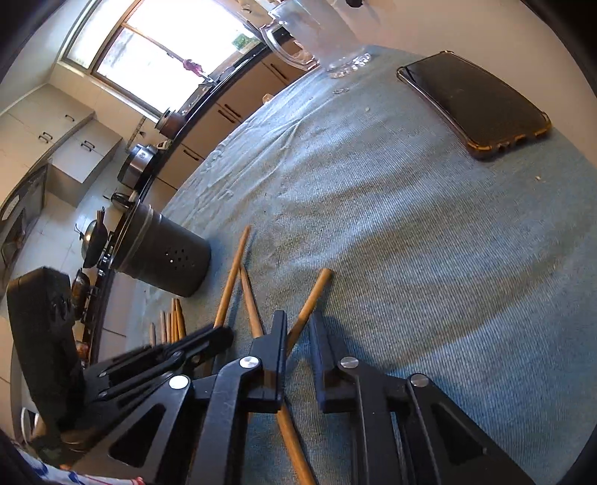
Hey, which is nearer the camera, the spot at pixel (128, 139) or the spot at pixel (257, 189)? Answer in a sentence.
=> In this photo, of the spot at pixel (128, 139) and the spot at pixel (257, 189), the one closer to the camera is the spot at pixel (257, 189).
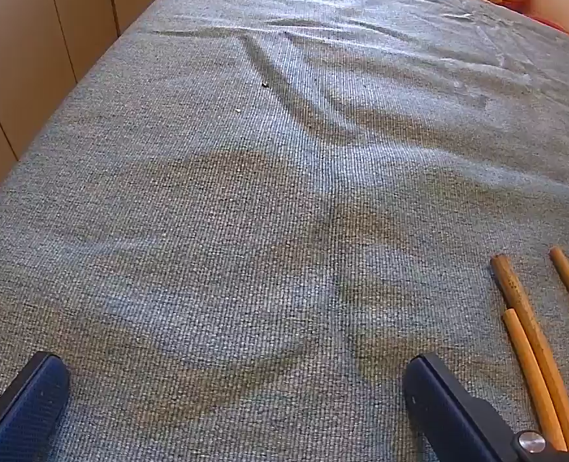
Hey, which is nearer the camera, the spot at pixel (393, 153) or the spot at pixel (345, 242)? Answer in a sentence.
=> In this photo, of the spot at pixel (393, 153) and the spot at pixel (345, 242), the one closer to the camera is the spot at pixel (345, 242).
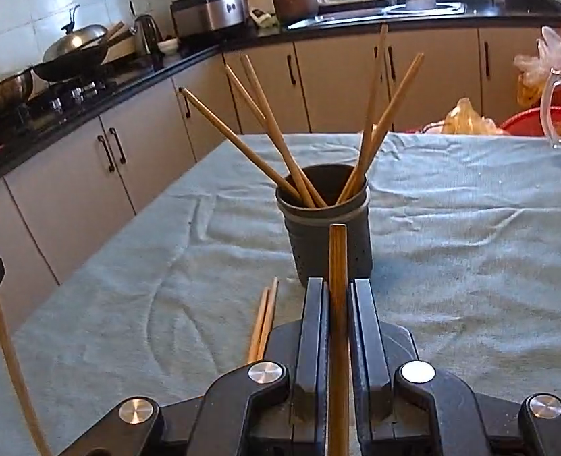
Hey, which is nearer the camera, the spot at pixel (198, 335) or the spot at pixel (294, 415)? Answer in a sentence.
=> In this photo, of the spot at pixel (198, 335) and the spot at pixel (294, 415), the one closer to the camera is the spot at pixel (294, 415).
